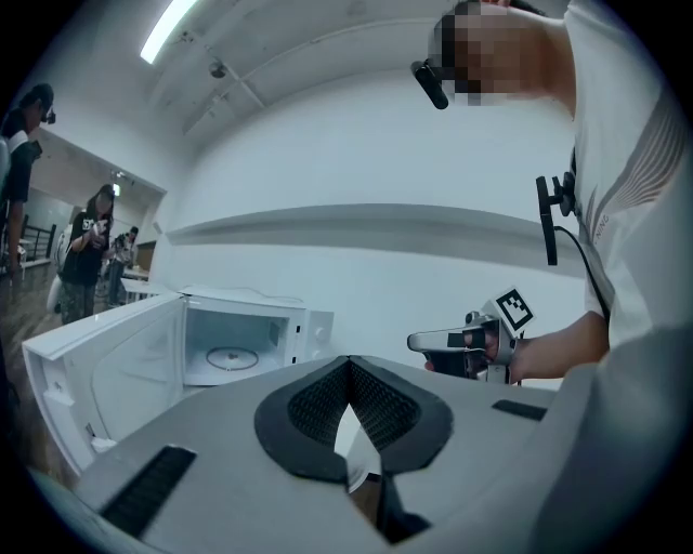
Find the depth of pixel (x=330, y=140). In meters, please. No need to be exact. 0.81
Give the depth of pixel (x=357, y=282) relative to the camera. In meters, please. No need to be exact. 0.79
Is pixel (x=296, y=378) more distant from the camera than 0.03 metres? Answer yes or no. Yes
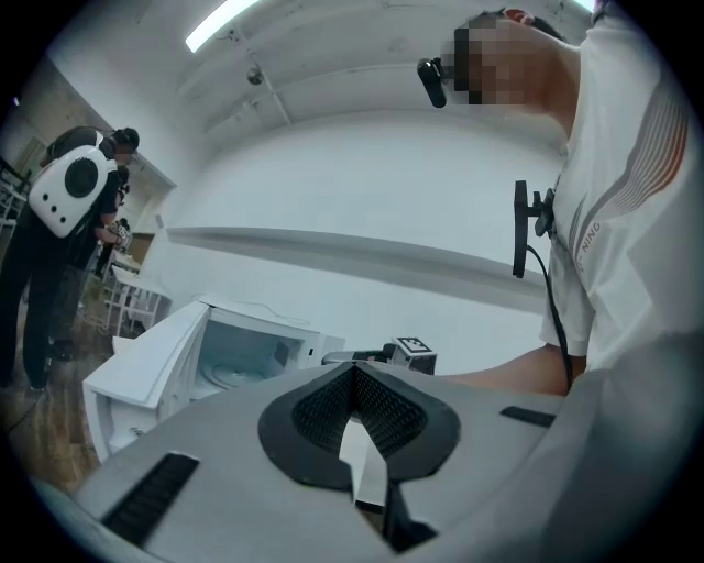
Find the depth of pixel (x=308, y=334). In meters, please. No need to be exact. 0.49
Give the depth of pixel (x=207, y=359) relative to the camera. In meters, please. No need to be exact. 0.42
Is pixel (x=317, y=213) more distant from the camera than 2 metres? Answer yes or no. No
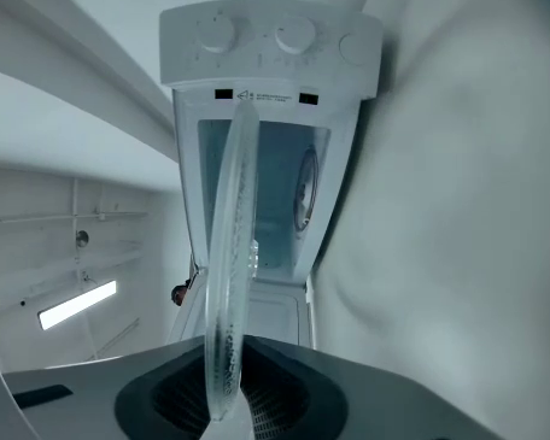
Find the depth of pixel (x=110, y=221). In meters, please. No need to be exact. 2.15
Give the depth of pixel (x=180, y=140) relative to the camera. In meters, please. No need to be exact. 0.23
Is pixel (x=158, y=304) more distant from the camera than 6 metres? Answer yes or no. No
